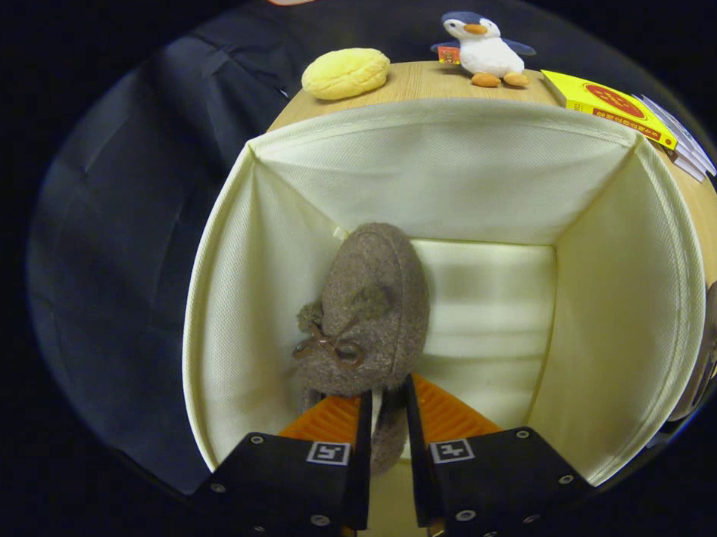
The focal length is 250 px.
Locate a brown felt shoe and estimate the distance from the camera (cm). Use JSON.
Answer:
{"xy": [367, 314], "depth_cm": 13.4}

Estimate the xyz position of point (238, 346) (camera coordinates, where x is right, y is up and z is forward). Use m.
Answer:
(-0.068, -0.049, 0.121)

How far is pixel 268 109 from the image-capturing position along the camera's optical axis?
2.206 feet

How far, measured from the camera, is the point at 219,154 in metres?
0.656

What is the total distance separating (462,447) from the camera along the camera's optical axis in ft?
0.185

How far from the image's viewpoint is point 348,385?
0.117 meters

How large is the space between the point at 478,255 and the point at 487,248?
1.1cm

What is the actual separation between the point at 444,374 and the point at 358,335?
0.118 metres

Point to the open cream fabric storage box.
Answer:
(618, 314)

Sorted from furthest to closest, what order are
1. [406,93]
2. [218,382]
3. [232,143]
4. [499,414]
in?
[232,143]
[406,93]
[499,414]
[218,382]

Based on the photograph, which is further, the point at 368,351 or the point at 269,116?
the point at 269,116

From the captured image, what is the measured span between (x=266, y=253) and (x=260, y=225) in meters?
0.020

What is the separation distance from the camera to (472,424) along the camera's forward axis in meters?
0.075

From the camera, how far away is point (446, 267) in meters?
0.209

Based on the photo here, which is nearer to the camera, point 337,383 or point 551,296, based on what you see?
point 337,383

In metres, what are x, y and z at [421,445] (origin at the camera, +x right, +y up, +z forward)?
(0.021, -0.074, 0.066)

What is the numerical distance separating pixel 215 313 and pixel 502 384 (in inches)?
8.96

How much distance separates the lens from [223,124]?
592 millimetres

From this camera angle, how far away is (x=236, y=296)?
0.398 ft
